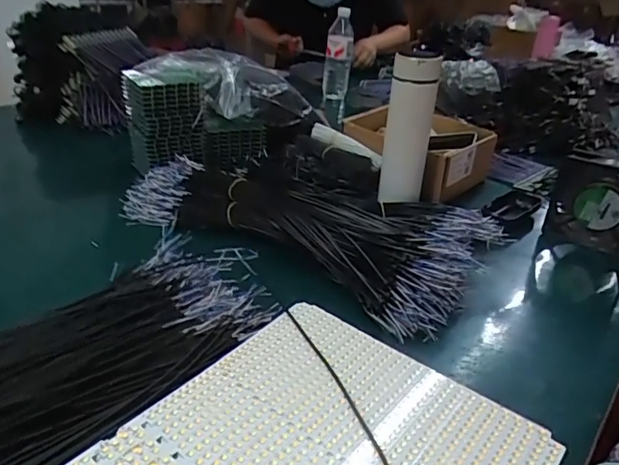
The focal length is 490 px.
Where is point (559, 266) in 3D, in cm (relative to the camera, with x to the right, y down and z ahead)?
(34.5, 4.7, 68.1)

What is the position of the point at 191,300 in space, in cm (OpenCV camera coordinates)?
(-12.0, 6.9, 50.1)

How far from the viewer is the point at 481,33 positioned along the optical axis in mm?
2299

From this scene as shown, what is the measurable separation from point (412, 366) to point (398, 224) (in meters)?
0.24

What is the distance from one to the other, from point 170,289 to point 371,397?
0.761 ft

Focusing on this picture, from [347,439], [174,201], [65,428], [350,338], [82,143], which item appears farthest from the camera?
[82,143]

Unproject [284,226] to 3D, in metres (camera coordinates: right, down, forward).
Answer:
(-0.031, -0.008, 0.612)

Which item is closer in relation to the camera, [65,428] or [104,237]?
[65,428]

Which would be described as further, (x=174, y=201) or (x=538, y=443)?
(x=174, y=201)

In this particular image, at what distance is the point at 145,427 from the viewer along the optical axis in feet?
1.13

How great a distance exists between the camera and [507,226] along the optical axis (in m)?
0.70

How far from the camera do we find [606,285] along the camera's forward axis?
0.67 m

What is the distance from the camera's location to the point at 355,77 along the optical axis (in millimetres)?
1704

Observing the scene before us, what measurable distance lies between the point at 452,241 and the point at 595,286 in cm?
23.3

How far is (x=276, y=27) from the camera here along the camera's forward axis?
2.22 m

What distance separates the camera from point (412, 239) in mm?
561

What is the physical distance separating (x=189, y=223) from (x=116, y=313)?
253mm

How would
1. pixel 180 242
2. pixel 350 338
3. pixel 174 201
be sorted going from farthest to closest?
pixel 174 201 > pixel 180 242 > pixel 350 338

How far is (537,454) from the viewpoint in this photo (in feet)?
1.12

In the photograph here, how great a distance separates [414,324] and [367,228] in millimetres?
140

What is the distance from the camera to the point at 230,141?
0.85 m

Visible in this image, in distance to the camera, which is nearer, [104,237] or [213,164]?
[104,237]

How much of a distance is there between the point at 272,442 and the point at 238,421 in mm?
30
